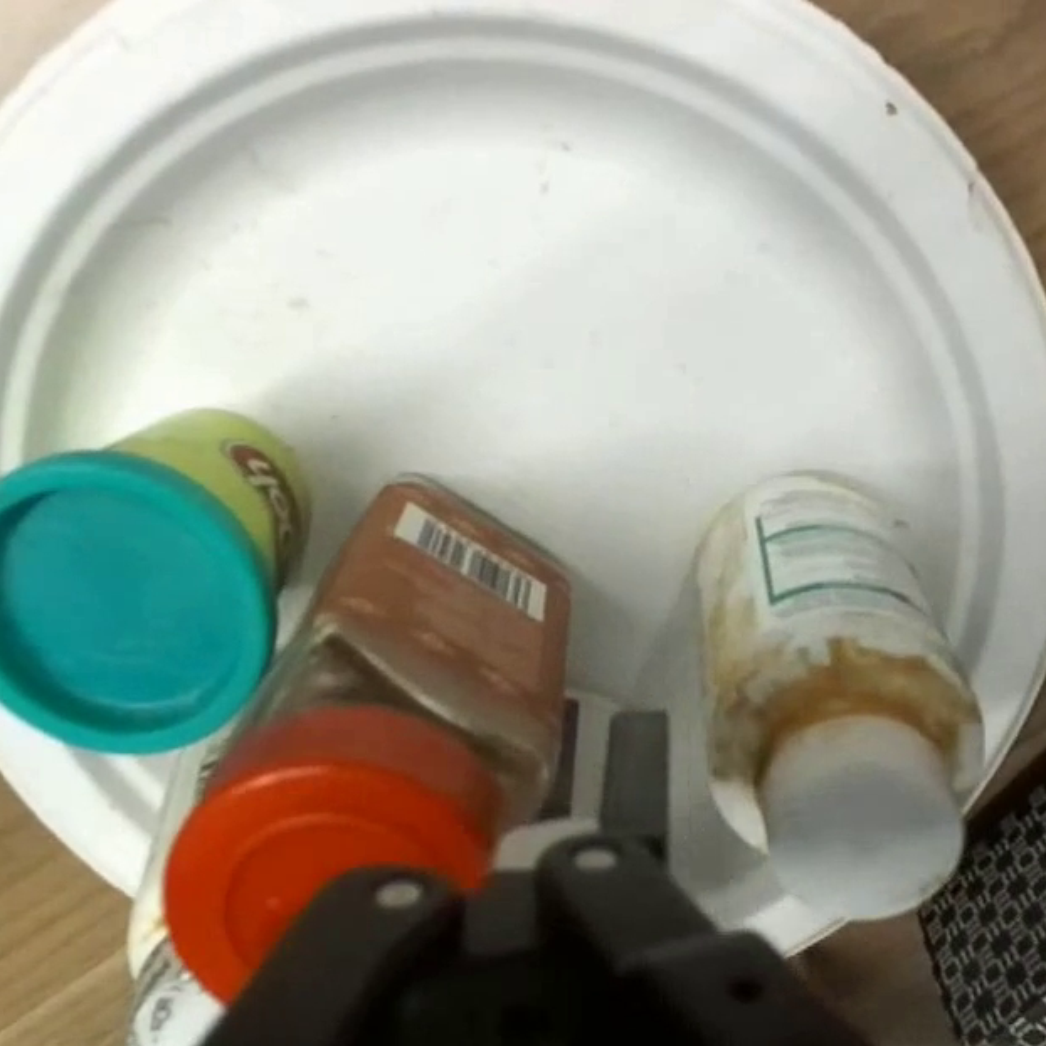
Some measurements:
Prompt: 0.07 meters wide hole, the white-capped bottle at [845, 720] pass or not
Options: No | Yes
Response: Yes

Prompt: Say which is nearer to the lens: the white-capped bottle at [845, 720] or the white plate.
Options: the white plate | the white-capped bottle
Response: the white-capped bottle

